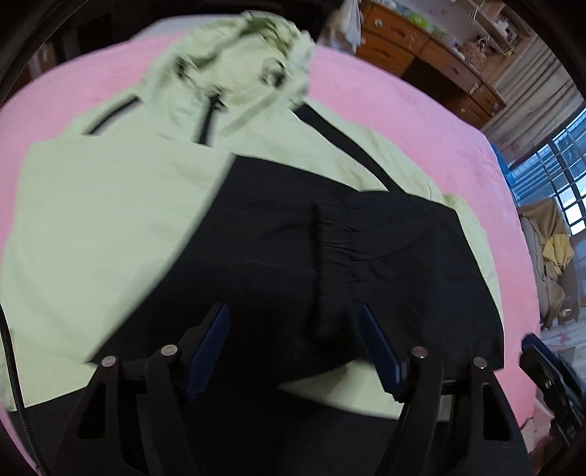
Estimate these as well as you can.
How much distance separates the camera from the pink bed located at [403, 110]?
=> Depth: 27.7 cm.
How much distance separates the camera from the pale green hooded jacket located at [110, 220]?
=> Depth: 12.2 cm.
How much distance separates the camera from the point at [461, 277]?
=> Depth: 16.7 cm.
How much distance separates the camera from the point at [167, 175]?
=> Depth: 14.4 cm.
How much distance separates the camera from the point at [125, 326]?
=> Depth: 10.4 cm.
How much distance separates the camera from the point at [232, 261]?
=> Depth: 13.5 cm.
